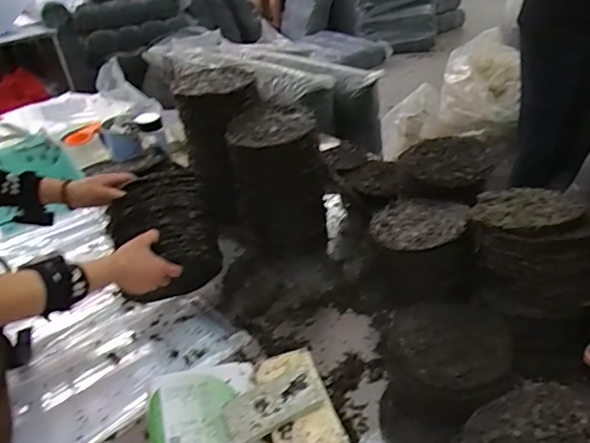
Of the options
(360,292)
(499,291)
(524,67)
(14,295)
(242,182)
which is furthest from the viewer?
(524,67)

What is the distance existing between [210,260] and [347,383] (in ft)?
1.192

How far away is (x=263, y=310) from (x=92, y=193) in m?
0.427

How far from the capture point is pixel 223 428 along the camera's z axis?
2.696 ft

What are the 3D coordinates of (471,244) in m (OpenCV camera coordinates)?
(0.340, 0.044, 0.977)

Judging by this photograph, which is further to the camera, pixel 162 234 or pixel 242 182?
pixel 242 182

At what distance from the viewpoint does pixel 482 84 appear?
2536mm

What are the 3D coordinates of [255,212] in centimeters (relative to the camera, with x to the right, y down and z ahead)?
(-9.7, -2.1, 128.5)

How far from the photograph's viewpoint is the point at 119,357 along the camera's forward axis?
3.361 feet

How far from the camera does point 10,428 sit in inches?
34.06

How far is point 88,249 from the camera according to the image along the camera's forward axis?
1346 mm

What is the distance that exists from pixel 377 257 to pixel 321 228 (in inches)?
7.19

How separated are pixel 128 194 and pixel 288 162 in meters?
0.342

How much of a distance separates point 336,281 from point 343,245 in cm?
18.6

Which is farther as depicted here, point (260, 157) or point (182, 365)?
point (260, 157)

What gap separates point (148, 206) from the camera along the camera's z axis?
3.404ft

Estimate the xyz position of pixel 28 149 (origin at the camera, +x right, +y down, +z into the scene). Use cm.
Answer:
(-79.2, -21.3, 158.7)

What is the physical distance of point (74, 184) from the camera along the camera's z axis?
3.365ft

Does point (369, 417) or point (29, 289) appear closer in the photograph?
point (29, 289)

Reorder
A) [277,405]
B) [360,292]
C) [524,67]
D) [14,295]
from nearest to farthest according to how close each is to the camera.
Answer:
[14,295] < [277,405] < [360,292] < [524,67]

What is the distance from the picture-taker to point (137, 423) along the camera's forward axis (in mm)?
908

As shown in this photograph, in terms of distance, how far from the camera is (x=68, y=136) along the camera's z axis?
1.894m

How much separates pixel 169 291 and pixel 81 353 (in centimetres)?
20.0
